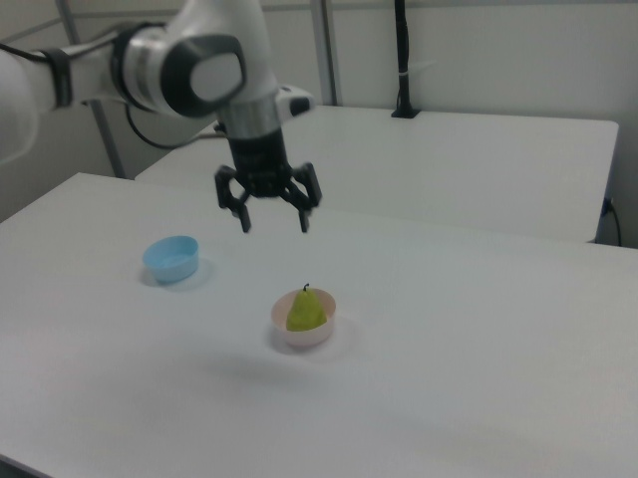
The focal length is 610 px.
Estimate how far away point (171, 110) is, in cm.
68.4
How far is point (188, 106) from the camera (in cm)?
68.0
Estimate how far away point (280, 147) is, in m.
0.82
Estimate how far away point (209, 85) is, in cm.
68.0
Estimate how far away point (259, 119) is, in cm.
76.8
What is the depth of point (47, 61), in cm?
65.8
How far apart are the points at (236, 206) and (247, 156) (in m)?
0.11
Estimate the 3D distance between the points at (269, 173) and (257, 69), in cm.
15.4
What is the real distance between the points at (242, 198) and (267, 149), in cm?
9.9
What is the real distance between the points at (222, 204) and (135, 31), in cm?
27.0
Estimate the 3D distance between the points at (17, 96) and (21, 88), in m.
0.01
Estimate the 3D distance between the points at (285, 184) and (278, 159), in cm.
4.3
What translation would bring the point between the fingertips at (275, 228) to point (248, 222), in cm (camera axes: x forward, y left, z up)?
1.1, 4.2, 0.9
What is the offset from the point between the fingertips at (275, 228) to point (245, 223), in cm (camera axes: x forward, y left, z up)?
-0.1, 4.5, 0.7
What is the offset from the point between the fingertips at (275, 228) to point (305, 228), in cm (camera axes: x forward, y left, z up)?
-2.3, -4.5, 0.0
